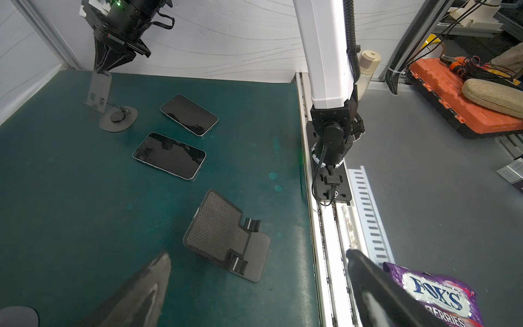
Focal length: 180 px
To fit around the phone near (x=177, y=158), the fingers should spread 7cm.
